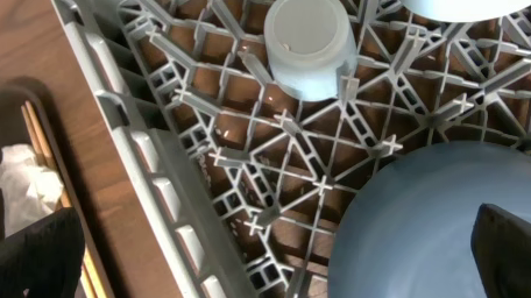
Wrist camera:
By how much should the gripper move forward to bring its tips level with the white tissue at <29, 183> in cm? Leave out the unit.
22
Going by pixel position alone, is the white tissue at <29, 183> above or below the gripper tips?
above
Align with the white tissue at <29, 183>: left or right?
left
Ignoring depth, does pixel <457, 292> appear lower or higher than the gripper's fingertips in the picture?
lower
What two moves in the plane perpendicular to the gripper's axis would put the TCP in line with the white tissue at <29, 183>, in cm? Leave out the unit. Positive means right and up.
[-24, -15]
